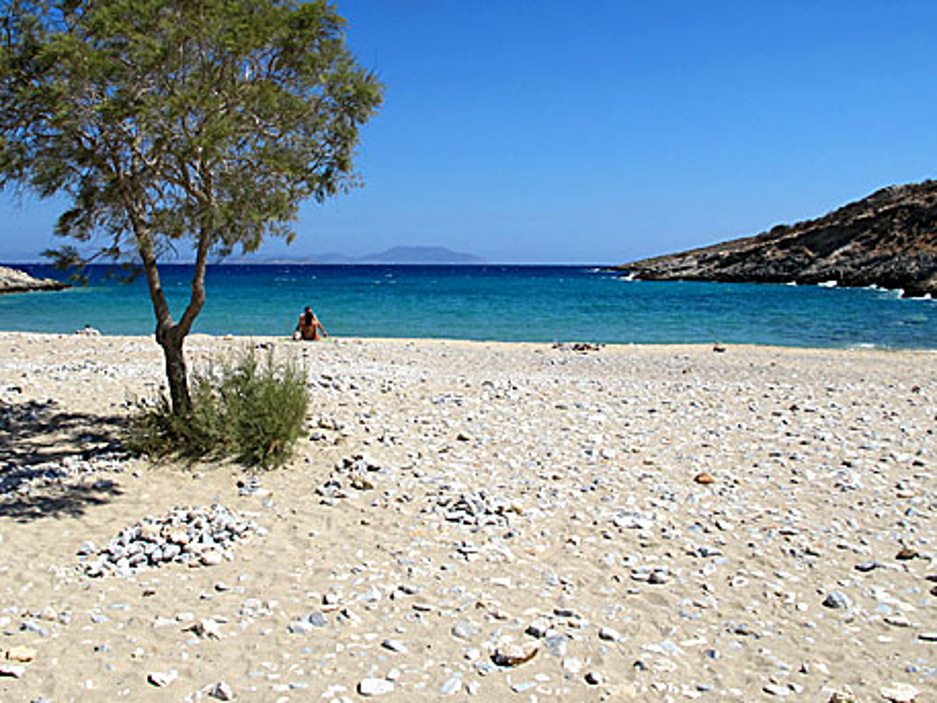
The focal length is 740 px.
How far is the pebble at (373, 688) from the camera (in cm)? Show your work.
Endpoints: (356, 688), (394, 686)
True span ~ 24.6 cm
Apparent span = sqrt((394 - 356)**2 + (688 - 686)**2) = 38 px
Depth = focal length * true span / apparent span = 740 * 24.6 / 38 = 479.1 cm
